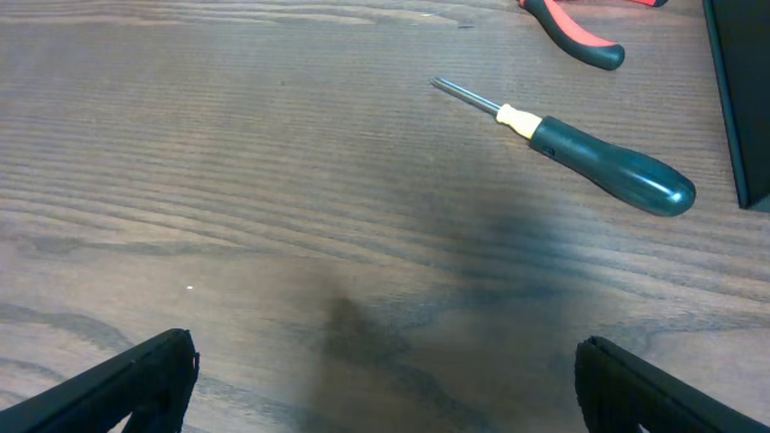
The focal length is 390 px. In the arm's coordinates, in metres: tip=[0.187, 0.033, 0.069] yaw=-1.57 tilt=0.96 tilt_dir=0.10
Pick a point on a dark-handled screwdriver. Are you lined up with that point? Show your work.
Dark-handled screwdriver: pixel (627, 172)
Where the gripper would land if lowered straight down: (410, 387)
Gap right in the picture: about 0.104 m
Gap up in the picture: about 0.090 m
Picture right, in the arm's axes = (cos(yaw), sin(yaw)) = (cos(-1.57), sin(-1.57)) = (0.001, -1.000)
Picture up, in the arm's axes = (-sin(yaw), cos(yaw)) = (1.000, 0.001)
Move = gap right * picture right + gap up * picture up = 0.104 * (0.001, -1.000) + 0.090 * (1.000, 0.001) = (0.090, -0.104) m
New position = tip + move = (0.187, 0.033) + (0.090, -0.104) = (0.277, -0.071) m
Distance to move = sqrt(0.090^2 + (-0.104)^2) = 0.138 m
Lined up (within 0.02 m)? 0.138 >= 0.02, so no
